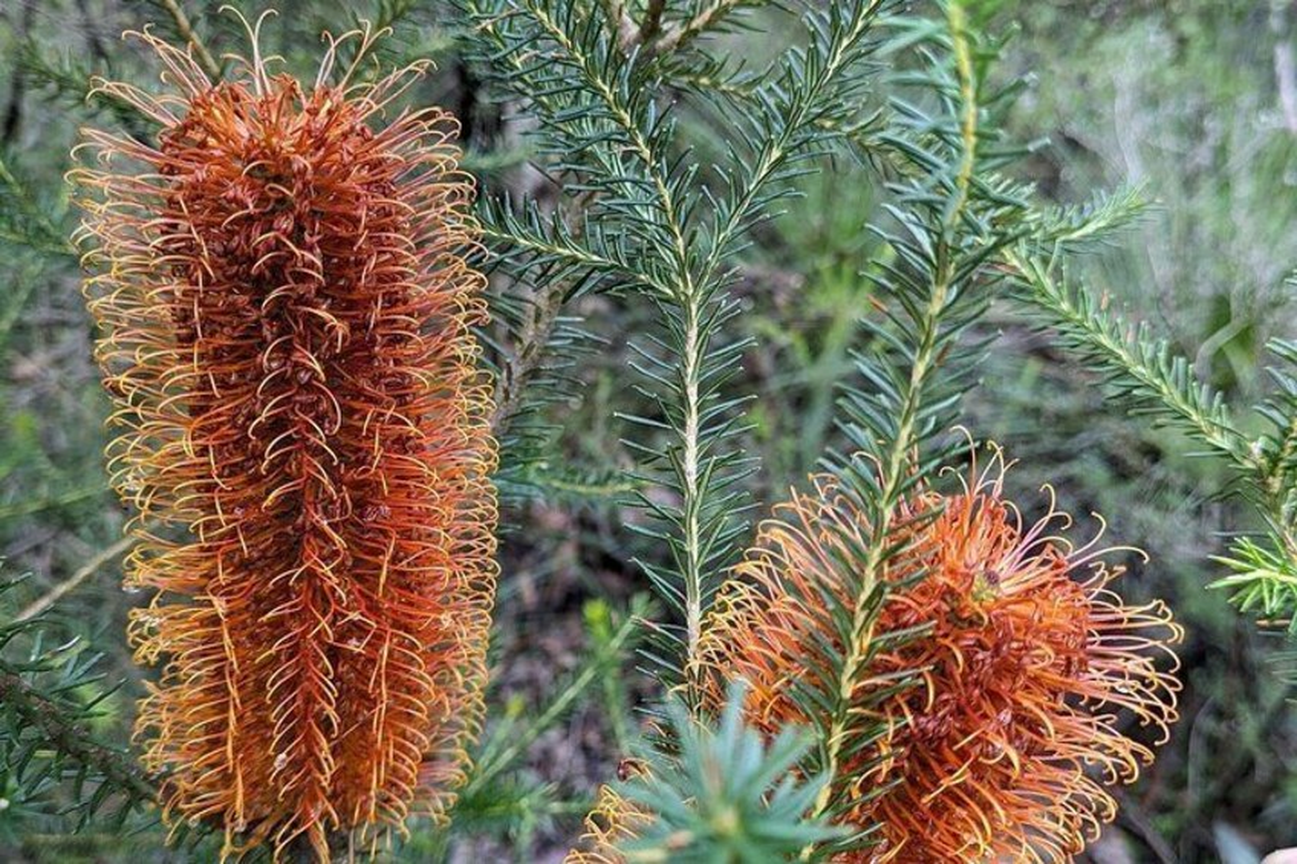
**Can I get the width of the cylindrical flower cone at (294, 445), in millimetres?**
about 77mm

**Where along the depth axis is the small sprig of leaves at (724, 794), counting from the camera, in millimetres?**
about 173mm

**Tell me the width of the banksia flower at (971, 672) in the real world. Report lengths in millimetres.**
about 81mm

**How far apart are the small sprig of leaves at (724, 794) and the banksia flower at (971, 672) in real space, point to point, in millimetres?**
about 88mm

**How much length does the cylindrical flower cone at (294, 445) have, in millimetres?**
about 165mm

